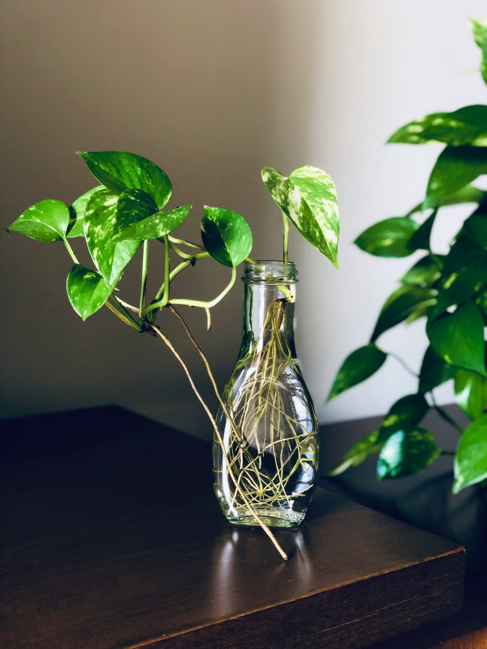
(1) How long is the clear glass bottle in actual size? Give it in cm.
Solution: 19.3 centimeters
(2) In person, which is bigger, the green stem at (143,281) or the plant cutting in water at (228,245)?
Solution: the plant cutting in water
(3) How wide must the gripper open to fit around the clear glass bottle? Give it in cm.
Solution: 7.1 centimeters
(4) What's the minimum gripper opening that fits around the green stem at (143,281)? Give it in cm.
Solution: 0.4 centimeters
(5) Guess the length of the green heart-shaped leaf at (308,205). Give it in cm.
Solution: 7.7 centimeters
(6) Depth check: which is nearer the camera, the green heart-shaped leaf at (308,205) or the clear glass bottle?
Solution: the green heart-shaped leaf
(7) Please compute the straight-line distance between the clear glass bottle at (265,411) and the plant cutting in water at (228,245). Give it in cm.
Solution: 12.9 centimeters
